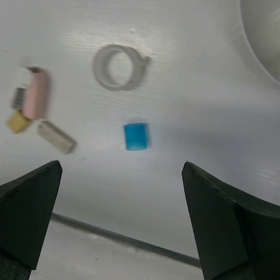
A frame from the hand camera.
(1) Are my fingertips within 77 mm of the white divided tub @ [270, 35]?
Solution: No.
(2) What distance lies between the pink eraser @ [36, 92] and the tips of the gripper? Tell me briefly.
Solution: 188 mm from the fingertips.
